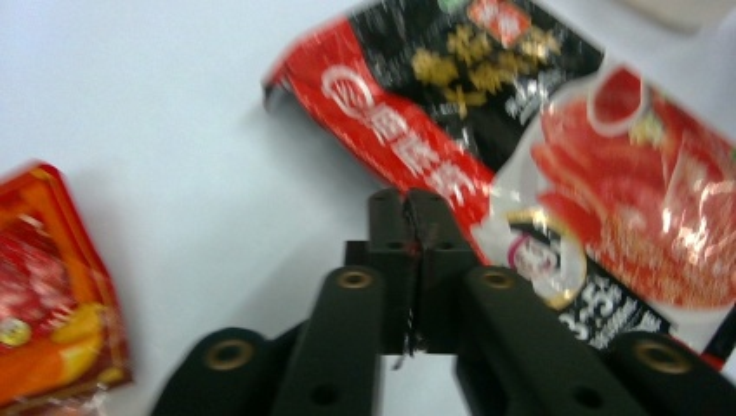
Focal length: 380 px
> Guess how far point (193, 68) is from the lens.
19.9 cm
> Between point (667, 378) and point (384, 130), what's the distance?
13.0 cm
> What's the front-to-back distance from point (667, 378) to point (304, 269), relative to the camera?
11.0 cm
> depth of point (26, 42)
20.0 cm
